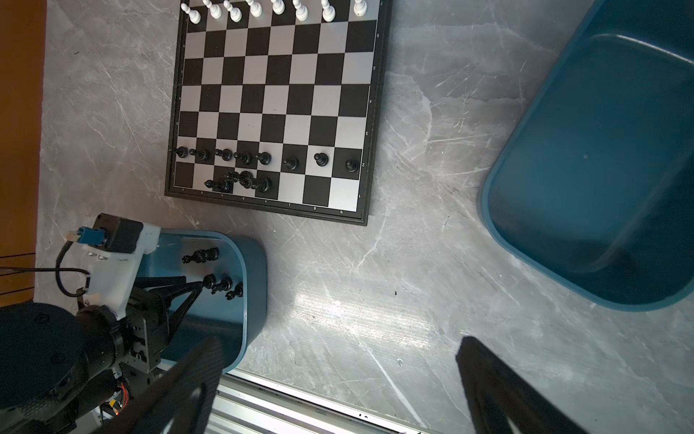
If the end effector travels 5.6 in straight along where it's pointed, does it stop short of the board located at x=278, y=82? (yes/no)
Yes.
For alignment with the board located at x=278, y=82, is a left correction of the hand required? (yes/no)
Yes.
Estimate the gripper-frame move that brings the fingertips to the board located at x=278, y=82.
Left: 3.0 in, up: 3.3 in and forward: 11.8 in.
